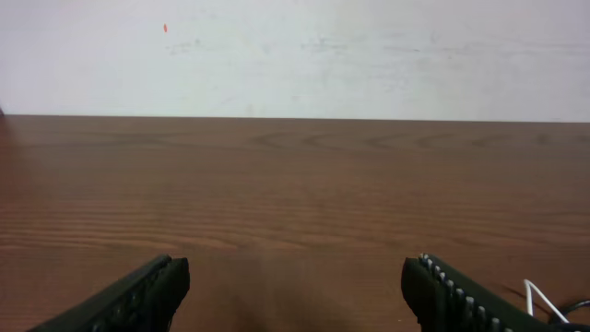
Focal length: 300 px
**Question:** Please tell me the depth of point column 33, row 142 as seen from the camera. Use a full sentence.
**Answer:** Point column 33, row 142 appears at a camera distance of 49.4 cm.

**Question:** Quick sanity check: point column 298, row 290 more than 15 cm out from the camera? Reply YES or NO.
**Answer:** YES

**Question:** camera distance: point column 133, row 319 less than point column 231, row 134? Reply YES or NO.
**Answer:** YES

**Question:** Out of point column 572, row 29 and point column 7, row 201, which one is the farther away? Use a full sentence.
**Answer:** Checking point column 572, row 29 against point column 7, row 201, the farther from the camera turns out to be point column 572, row 29.

